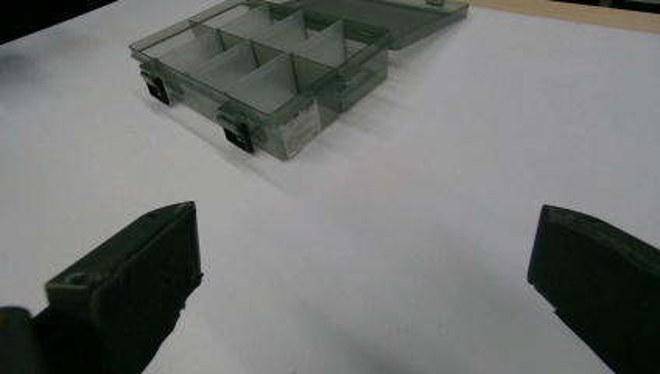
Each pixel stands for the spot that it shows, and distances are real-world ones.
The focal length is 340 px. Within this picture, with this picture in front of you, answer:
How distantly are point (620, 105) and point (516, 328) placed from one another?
0.184 m

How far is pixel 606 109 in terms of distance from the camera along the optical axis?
0.745ft

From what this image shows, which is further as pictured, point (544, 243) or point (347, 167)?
point (347, 167)

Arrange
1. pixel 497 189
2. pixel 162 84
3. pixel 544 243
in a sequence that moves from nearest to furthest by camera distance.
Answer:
pixel 544 243 < pixel 497 189 < pixel 162 84

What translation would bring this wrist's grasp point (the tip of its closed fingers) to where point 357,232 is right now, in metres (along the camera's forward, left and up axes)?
(0.078, -0.007, -0.019)

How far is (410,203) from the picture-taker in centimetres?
19.9

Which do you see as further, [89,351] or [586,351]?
[586,351]

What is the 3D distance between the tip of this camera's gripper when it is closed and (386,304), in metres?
0.072

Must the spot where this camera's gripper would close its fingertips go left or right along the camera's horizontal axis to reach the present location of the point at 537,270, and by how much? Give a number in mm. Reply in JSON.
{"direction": "right", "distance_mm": 42}

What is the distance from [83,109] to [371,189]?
0.976 ft

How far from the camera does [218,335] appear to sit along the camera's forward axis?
0.532 feet

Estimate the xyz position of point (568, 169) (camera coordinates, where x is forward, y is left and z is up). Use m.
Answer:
(0.199, -0.142, 0.010)

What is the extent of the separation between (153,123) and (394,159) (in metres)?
0.210

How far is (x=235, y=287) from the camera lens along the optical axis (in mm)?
178

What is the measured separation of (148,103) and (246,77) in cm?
13.6

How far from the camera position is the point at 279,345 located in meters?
0.155

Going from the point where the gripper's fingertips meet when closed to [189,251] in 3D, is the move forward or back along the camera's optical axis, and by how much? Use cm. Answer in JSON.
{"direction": "back", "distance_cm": 3.3}

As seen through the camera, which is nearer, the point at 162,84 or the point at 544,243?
the point at 544,243

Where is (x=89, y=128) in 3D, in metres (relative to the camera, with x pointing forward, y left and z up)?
(0.301, 0.215, 0.052)

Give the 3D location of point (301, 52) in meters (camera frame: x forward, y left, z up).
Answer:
(0.266, 0.022, 0.106)

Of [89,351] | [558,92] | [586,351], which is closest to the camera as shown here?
[89,351]

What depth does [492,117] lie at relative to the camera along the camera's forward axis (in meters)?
0.241

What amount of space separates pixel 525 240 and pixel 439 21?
240mm

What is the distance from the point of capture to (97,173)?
0.257m

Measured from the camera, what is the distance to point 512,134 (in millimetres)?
226

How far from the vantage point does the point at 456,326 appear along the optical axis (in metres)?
0.150

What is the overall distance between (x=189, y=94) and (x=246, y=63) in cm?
5.6
